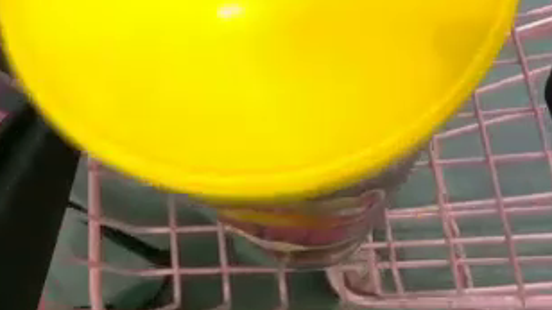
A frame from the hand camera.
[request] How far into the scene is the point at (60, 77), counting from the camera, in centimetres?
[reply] Approx. 7 centimetres.
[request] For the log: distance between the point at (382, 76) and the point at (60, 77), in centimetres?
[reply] Approx. 4 centimetres.
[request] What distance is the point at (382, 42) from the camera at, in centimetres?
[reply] Approx. 7 centimetres.
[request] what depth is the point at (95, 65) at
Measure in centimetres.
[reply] Approx. 7 centimetres.
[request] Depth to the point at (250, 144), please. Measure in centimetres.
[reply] Approx. 7 centimetres.
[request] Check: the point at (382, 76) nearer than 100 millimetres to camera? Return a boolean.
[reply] True
